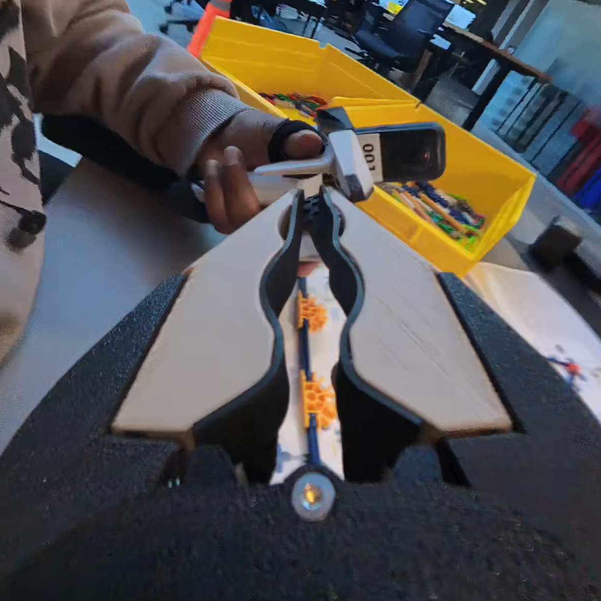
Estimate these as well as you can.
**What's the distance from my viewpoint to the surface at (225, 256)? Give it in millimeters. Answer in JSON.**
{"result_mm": 101}

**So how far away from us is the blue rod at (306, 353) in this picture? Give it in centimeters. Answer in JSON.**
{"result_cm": 28.6}

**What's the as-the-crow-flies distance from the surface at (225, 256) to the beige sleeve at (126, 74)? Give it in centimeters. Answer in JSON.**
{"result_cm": 28.9}

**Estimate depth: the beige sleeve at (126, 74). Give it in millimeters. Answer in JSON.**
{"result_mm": 303}

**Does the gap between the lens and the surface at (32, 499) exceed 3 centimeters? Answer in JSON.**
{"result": true}

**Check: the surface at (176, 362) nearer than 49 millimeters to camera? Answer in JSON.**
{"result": false}

